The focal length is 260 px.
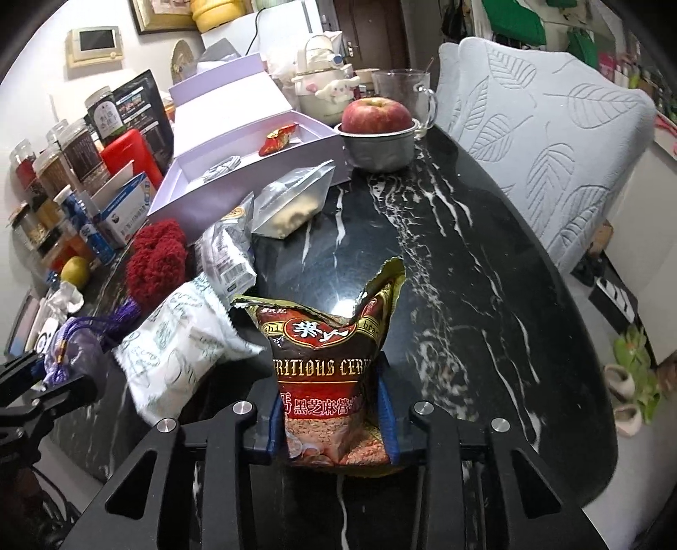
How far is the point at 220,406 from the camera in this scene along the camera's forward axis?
0.459 feet

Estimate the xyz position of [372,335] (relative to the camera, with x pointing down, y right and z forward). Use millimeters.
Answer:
(17, 14, 93)

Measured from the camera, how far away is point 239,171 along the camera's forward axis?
224 mm

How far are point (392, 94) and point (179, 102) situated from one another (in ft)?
1.553

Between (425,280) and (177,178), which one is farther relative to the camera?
(177,178)

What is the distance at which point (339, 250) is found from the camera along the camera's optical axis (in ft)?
0.677

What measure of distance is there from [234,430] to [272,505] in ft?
0.261

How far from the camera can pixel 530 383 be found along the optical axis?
0.113 meters

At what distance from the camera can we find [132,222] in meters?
0.317

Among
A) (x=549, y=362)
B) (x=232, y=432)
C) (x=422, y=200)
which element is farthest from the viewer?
(x=422, y=200)

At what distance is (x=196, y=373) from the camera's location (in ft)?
0.389

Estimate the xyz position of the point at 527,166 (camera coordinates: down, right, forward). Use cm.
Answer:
(-18.4, 29.2, 27.9)

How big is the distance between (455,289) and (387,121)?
0.578 ft

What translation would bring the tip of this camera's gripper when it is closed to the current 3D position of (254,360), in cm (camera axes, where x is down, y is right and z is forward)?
(1.0, -5.1, 2.9)

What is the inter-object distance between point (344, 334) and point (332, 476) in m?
0.082

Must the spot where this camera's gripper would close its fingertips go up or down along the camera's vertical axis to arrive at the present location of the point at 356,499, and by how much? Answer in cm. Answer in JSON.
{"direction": "down", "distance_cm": 6.8}

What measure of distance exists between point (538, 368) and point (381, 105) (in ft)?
0.900

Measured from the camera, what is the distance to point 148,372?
123 millimetres

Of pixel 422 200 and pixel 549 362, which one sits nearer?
pixel 549 362

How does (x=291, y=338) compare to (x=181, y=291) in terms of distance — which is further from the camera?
(x=181, y=291)

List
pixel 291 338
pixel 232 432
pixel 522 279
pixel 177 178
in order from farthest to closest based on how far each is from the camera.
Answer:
pixel 177 178 → pixel 522 279 → pixel 291 338 → pixel 232 432

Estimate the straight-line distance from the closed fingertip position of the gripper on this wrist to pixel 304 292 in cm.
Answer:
6.9

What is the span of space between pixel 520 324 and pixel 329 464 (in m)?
0.143

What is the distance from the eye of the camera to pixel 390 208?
23.0 centimetres

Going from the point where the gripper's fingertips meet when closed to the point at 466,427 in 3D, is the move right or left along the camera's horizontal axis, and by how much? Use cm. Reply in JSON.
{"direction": "right", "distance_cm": 4.3}

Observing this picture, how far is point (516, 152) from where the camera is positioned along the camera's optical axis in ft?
0.963

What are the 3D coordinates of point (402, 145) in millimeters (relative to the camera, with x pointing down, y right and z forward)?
(-150, 73, 237)
